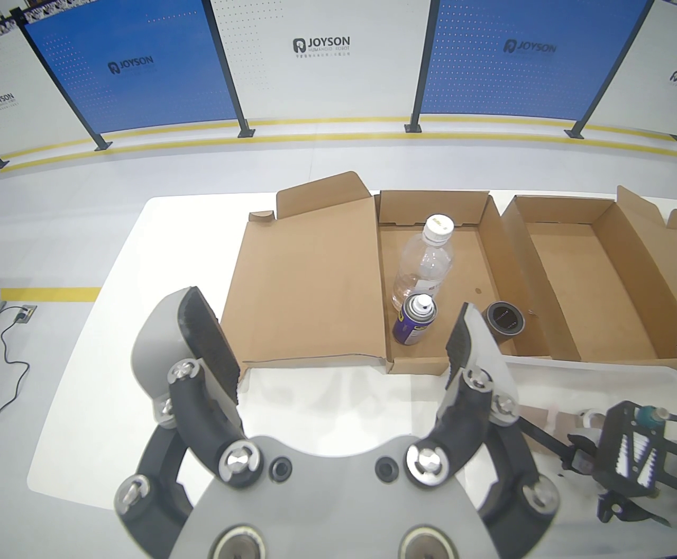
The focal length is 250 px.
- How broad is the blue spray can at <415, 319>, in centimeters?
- 4.0 cm, roughly.
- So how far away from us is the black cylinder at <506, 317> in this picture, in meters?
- It's about 0.349 m away.
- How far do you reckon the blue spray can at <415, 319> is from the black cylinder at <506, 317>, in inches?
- Estimated: 5.7 in.
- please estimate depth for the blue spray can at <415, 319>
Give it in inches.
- Around 12.4 in.
